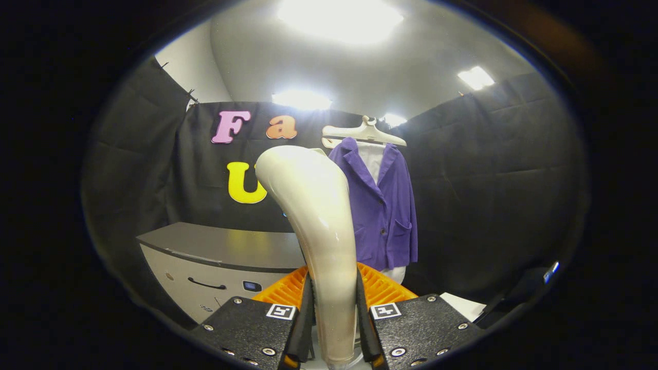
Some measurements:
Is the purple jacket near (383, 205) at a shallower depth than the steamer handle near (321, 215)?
No
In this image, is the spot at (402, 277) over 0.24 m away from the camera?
Yes
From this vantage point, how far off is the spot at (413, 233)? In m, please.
Depth: 0.582 m.
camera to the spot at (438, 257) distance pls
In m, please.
Around 0.809 m.
